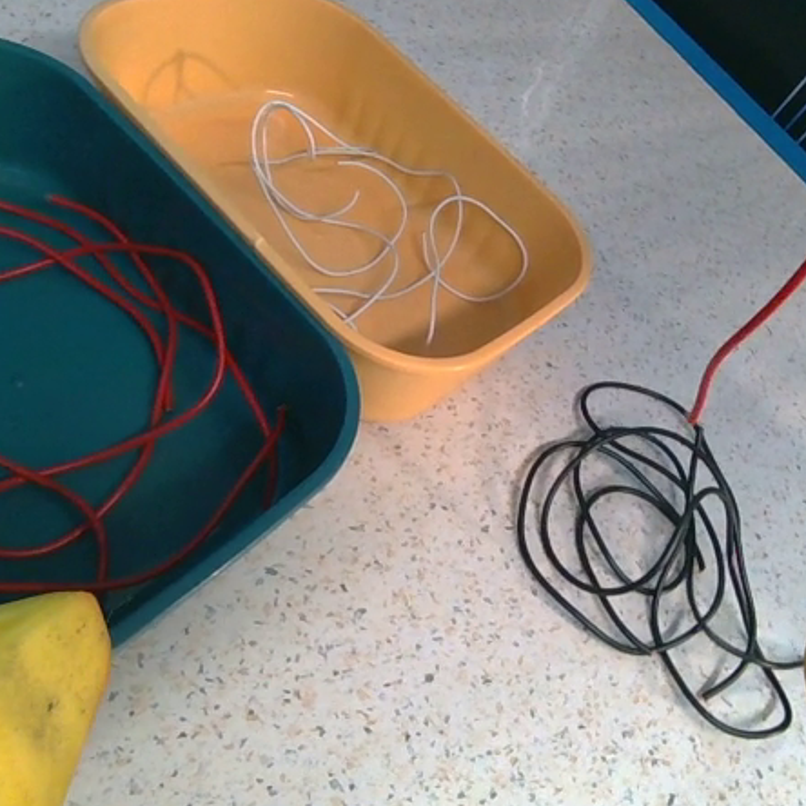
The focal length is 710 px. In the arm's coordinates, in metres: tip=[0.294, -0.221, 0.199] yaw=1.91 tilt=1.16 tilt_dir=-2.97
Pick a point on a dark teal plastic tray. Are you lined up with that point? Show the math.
Dark teal plastic tray: pixel (28, 369)
Going straight down, the gripper lands at: (247, 801)
Error right in the image: about -0.115 m
Error up in the image: about 0.141 m
Image right, in the arm's axes = (cos(yaw), sin(yaw)) = (cos(1.91), sin(1.91)) = (-0.333, 0.943)
Image up, in the arm's axes = (-sin(yaw), cos(yaw)) = (-0.943, -0.333)
Move = error right * image right + error up * image up = -0.115 * (-0.333, 0.943) + 0.141 * (-0.943, -0.333) = (-0.095, -0.155) m
Target = tip + move = (0.294, -0.221) + (-0.095, -0.155) = (0.199, -0.376) m
Length of the move = sqrt((-0.095)^2 + (-0.155)^2) = 0.182 m
Lined up (within 0.02 m)? 0.182 >= 0.02, so no
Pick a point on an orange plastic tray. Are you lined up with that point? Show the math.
Orange plastic tray: pixel (187, 60)
Going straight down, the gripper lands at: (247, 801)
Error right in the image: about -0.099 m
Error up in the image: about 0.329 m
Image right, in the arm's axes = (cos(yaw), sin(yaw)) = (cos(1.91), sin(1.91)) = (-0.333, 0.943)
Image up, in the arm's axes = (-sin(yaw), cos(yaw)) = (-0.943, -0.333)
Move = error right * image right + error up * image up = -0.099 * (-0.333, 0.943) + 0.329 * (-0.943, -0.333) = (-0.277, -0.203) m
Target = tip + move = (0.294, -0.221) + (-0.277, -0.203) = (0.017, -0.424) m
Length of the move = sqrt((-0.277)^2 + (-0.203)^2) = 0.343 m
Lined up (within 0.02 m)? 0.343 >= 0.02, so no
